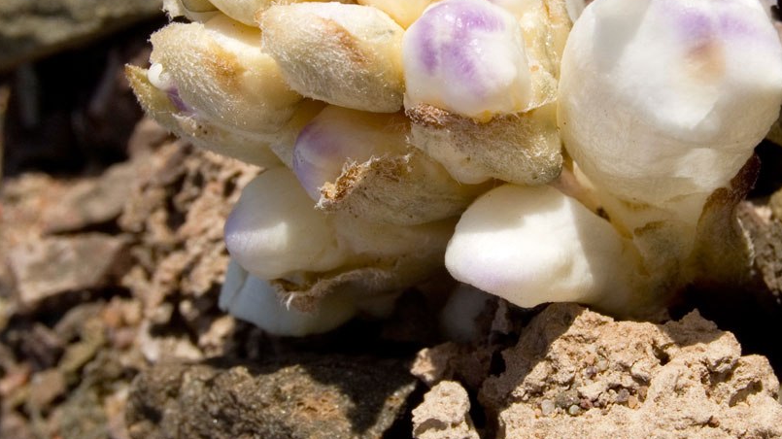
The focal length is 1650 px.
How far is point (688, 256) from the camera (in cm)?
19.2
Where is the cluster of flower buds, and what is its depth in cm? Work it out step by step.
Location: (449, 84)
Opposite edges: (160, 30), (759, 139)
Size in the image = sqrt((759 - 160)^2 + (139 - 30)^2) = 609 px
Actual size ≈ 6.6 cm
Depth = focal length * actual size / size in the image = 1650 * 6.6 / 609 = 17.9 cm
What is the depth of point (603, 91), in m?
0.173
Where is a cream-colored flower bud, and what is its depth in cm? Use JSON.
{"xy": [674, 67], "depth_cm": 16.8}
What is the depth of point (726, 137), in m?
0.172
